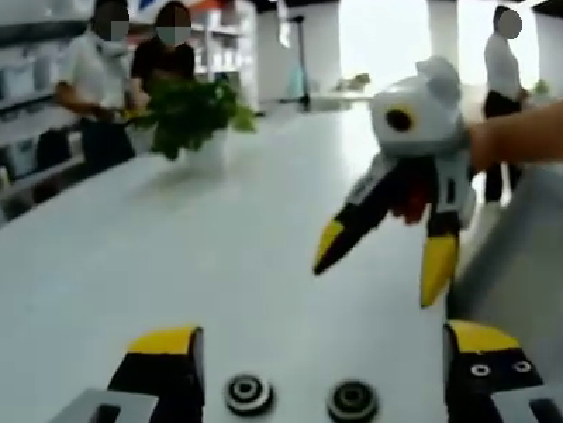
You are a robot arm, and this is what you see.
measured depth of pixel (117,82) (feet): 4.2
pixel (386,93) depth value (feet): 0.7
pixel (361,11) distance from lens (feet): 13.7
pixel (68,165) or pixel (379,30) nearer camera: pixel (68,165)
